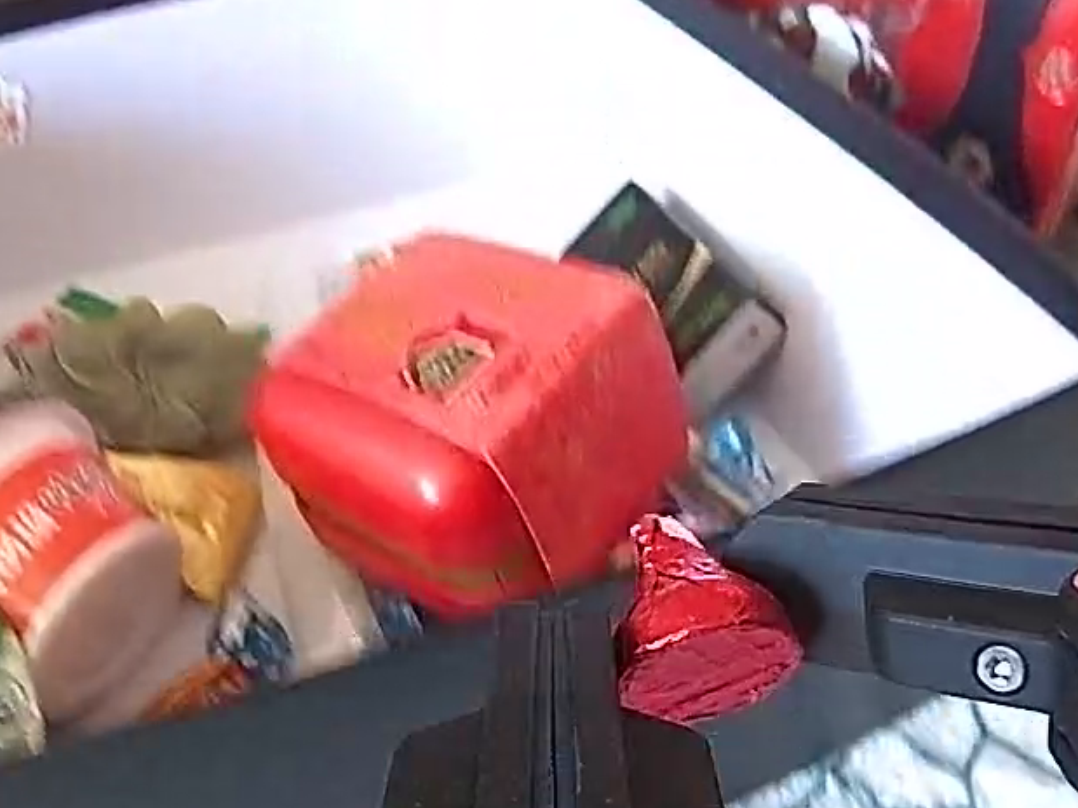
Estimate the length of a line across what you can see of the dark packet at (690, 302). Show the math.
True size ≈ 6.9 cm
Edges: (613, 199), (748, 379)
Size in the image = sqrt((748 - 613)^2 + (379 - 199)^2) = 225 px
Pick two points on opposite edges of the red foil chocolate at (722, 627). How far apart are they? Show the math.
True size ≈ 1.8 cm
Edges: (627, 612), (799, 640)
Size in the image = sqrt((799 - 627)^2 + (640 - 612)^2) = 174 px
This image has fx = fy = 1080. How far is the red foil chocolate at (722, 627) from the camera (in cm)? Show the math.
Distance = focal length * true size / size in the image = 1080 * 1.8 / 174 = 11.2 cm
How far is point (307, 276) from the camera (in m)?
0.382
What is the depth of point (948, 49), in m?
0.284
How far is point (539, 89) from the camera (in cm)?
39.1
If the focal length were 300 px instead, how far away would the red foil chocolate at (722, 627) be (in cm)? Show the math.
Distance = focal length * true size / size in the image = 300 * 1.8 / 174 = 3.1 cm
